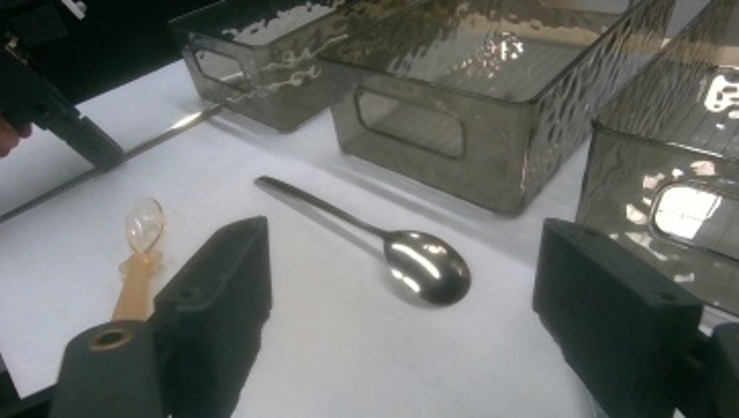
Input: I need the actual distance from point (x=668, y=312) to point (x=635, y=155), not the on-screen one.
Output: It's about 14.3 cm.
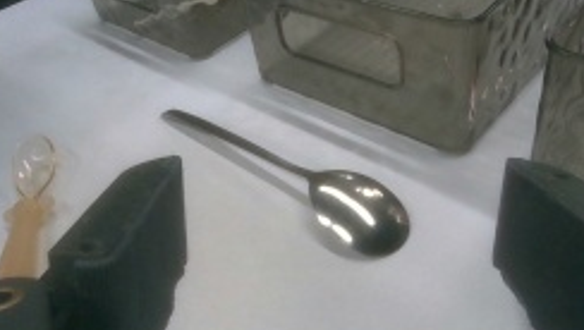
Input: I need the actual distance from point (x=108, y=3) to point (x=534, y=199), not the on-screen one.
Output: It's about 41.4 cm.
